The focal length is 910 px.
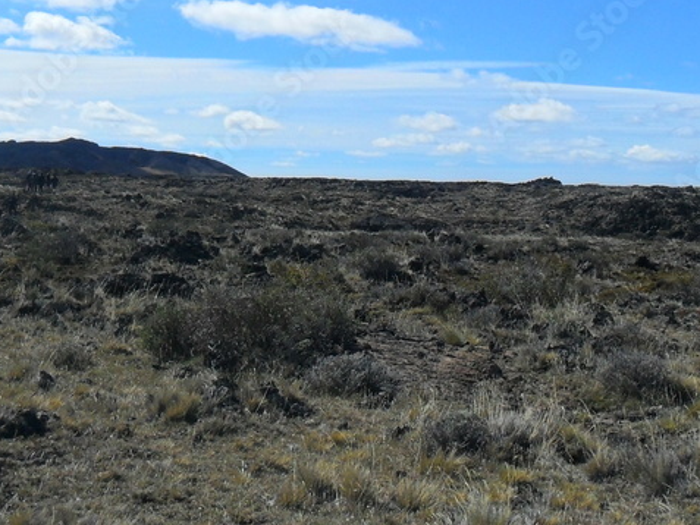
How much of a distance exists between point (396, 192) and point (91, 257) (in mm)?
29507

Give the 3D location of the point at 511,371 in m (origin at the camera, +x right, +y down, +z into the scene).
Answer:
(2.17, 1.45, 12.25)

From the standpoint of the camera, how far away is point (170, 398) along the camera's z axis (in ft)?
33.1

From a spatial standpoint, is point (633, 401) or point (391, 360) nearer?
point (633, 401)

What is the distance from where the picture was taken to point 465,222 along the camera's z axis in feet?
125

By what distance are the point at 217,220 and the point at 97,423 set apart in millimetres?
23989

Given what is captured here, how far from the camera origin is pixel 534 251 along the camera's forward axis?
1044 inches

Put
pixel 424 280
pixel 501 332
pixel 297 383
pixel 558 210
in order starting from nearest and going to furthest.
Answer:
pixel 297 383
pixel 501 332
pixel 424 280
pixel 558 210

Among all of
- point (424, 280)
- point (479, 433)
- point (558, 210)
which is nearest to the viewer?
point (479, 433)

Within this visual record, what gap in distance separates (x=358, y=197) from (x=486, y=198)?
266 inches

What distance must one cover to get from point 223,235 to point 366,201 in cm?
1790

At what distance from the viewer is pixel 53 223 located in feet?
96.7

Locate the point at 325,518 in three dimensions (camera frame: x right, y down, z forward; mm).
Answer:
(-172, 1885, 7035)

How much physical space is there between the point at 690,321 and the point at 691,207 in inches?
894

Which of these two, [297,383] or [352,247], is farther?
[352,247]

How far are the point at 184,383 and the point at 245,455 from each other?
91.8 inches

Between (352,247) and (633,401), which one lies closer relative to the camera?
(633,401)

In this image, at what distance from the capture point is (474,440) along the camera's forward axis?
347 inches

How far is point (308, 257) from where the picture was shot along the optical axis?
24.3m

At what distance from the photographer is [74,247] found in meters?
22.7

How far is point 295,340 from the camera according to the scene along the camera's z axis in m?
13.0

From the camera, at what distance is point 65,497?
7340 millimetres

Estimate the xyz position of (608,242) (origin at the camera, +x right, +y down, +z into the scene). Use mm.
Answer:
(8731, -665, 30262)
